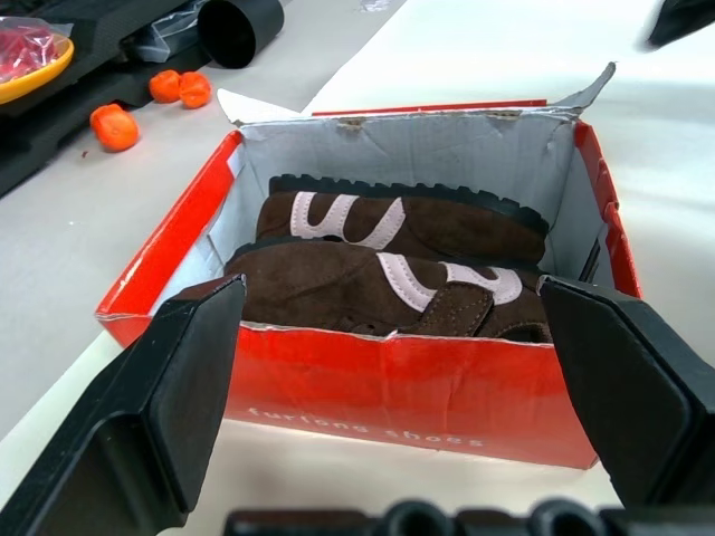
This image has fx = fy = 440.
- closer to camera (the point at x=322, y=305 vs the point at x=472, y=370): point at x=472, y=370
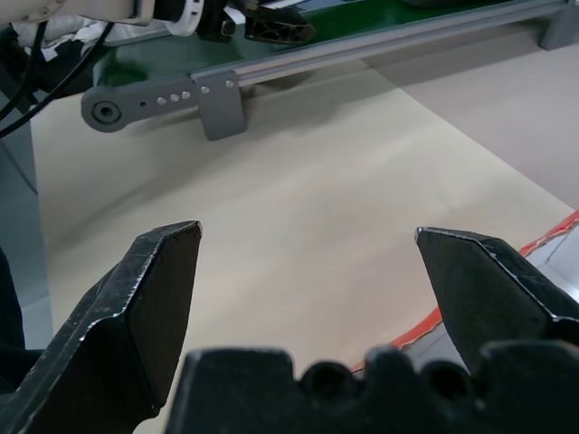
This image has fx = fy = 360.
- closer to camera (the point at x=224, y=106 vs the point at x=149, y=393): point at x=149, y=393
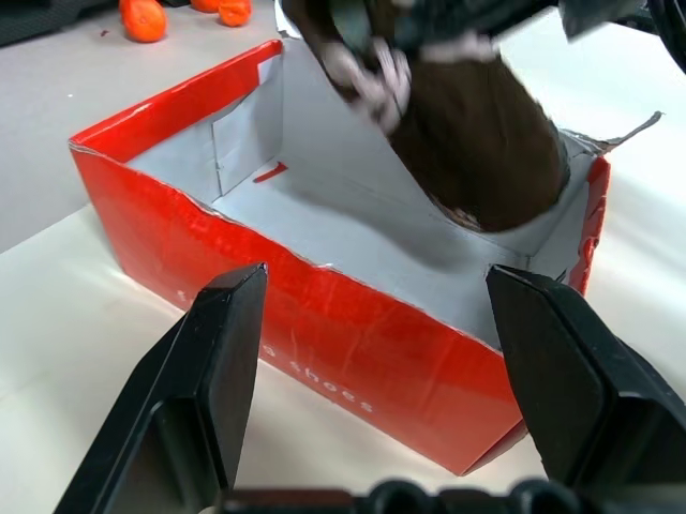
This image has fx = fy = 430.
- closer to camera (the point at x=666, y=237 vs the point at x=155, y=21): point at x=666, y=237
